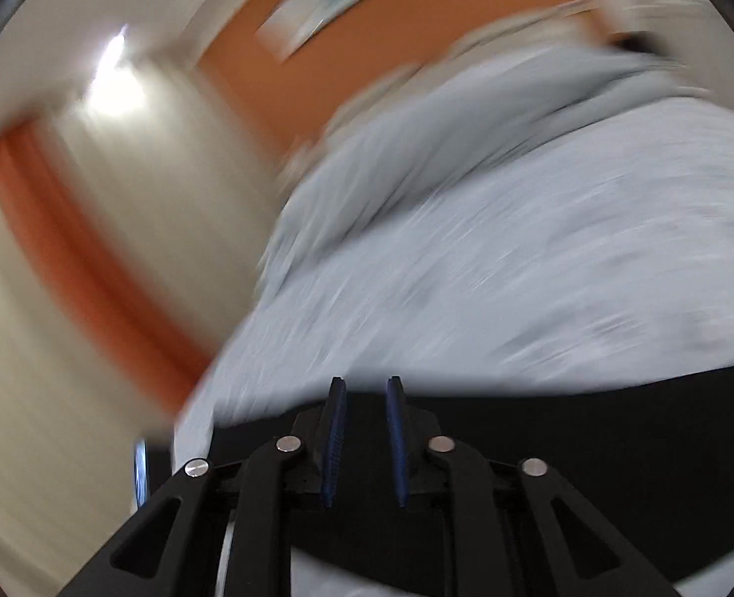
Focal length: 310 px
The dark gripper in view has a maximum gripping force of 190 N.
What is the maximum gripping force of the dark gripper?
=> 190 N
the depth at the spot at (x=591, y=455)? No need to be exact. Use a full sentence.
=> From the lens, the spot at (x=591, y=455) is about 14 centimetres away.
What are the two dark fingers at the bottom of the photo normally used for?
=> They are used to grip and hold objects.
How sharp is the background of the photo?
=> Blurry, as if from motion
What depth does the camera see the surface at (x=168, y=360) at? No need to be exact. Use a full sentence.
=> Looking through the camera, the surface at (x=168, y=360) is about 129 centimetres away.
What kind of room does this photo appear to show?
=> It appears to show a bedroom.
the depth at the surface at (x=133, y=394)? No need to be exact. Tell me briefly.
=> The surface at (x=133, y=394) is at a depth of 107 centimetres.
